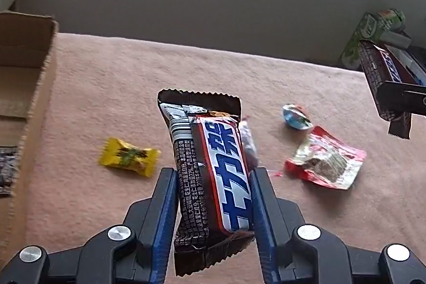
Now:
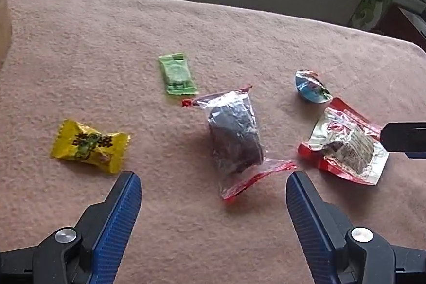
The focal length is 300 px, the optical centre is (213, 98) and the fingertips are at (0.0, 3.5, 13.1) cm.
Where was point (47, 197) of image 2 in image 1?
[98, 193]
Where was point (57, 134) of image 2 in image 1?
[103, 148]
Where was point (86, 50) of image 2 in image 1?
[119, 85]
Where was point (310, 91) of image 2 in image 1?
[295, 120]
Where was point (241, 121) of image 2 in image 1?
[242, 141]
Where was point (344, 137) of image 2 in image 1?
[321, 155]
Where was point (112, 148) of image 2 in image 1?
[147, 158]
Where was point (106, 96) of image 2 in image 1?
[138, 121]
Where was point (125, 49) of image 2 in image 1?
[150, 86]
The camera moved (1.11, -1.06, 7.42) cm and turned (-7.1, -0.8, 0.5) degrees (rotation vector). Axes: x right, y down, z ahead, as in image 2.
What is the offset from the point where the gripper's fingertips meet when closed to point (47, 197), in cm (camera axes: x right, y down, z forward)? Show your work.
Match in image 1: (98, 193)
Lens distortion: too large to triangulate
Estimated depth ≈ 15.2 cm
Right of the camera ≈ -9.9 cm
Down from the camera ≈ 5.9 cm
From the fingertips = (right, down, depth) − fingertips = (-9.9, 5.9, 15.2) − (0.0, 3.5, 13.1) = (-9.9, 2.4, 2.1) cm
Between the fingers? no
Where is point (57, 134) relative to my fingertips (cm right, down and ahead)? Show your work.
Match in image 1: (103, 148)
Lens distortion: too large to triangulate
Estimated depth ≈ 18.1 cm
Right of the camera ≈ -10.5 cm
Down from the camera ≈ 2.4 cm
From the fingertips = (right, down, depth) − fingertips = (-10.5, 2.4, 18.1) − (0.0, 3.5, 13.1) = (-10.5, -1.1, 5.0) cm
Between the fingers? no
